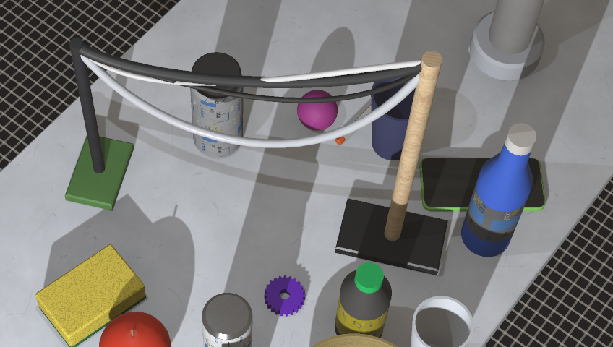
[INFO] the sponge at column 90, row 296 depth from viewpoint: 4.8 ft
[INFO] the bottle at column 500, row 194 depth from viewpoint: 4.7 ft
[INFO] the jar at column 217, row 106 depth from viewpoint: 4.9 ft
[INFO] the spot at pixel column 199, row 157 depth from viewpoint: 5.3 ft
